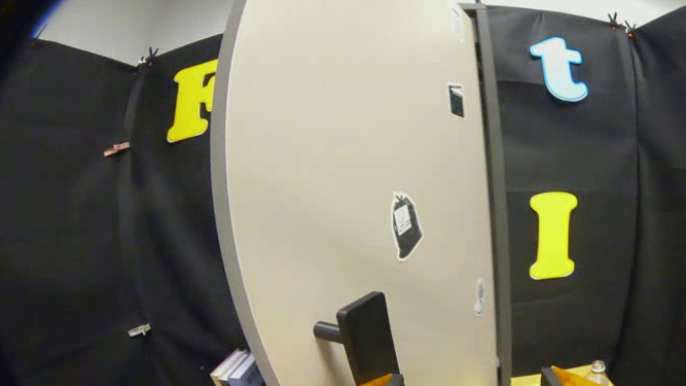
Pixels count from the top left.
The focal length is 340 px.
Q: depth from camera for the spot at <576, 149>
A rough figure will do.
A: 90 centimeters.
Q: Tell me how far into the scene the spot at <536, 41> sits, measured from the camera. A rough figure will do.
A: 93 centimeters.
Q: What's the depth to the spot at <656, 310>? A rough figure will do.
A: 71 centimeters.
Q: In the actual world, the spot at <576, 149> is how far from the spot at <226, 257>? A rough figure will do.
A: 111 centimeters.
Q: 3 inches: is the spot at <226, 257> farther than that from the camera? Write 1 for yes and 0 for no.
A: 1
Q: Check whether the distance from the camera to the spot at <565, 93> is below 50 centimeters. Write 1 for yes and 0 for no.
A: 0
